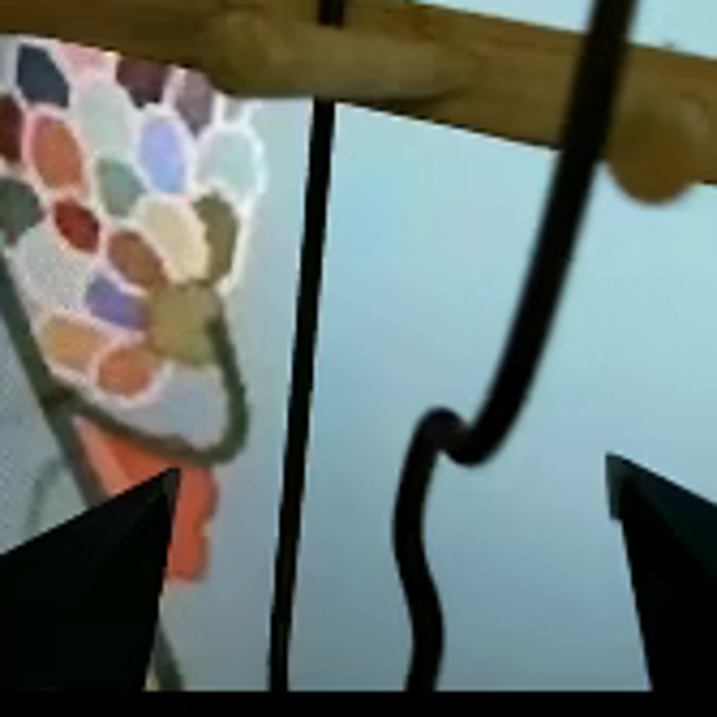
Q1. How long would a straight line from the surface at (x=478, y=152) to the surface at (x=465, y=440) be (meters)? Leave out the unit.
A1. 0.060

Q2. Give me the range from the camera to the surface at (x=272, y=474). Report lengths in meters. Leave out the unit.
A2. 0.237

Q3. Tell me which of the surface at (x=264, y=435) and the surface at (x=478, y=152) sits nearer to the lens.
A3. surface at (x=478, y=152)

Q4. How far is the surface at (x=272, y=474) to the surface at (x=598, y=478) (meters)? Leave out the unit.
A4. 0.074

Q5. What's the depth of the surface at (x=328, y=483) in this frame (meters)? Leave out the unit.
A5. 0.229

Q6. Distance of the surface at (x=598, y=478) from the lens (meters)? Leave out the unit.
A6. 0.208

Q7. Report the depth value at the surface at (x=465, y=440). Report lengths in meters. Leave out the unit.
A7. 0.217

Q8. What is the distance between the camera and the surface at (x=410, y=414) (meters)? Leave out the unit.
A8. 0.219

